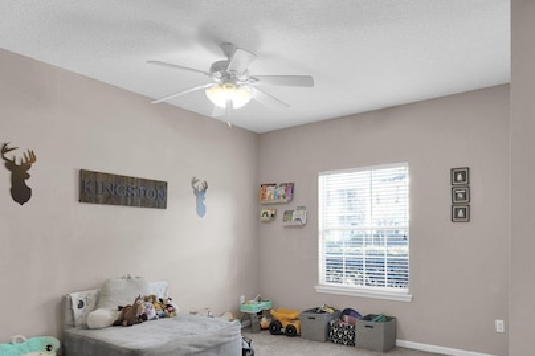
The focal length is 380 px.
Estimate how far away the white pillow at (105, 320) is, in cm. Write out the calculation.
Endpoints: (86, 318), (120, 316)
True size: about 29.3 cm
Apparent size = sqrt((120 - 86)^2 + (318 - 316)^2) = 34 px
Depth = focal length * true size / apparent size = 380 * 29.3 / 34 = 327.5 cm
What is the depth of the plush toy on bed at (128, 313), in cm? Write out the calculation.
Endpoints: (135, 297), (135, 324)
True size: about 23.4 cm
Apparent size = 324 - 297 = 27 px
Depth = focal length * true size / apparent size = 380 * 23.4 / 27 = 329.3 cm
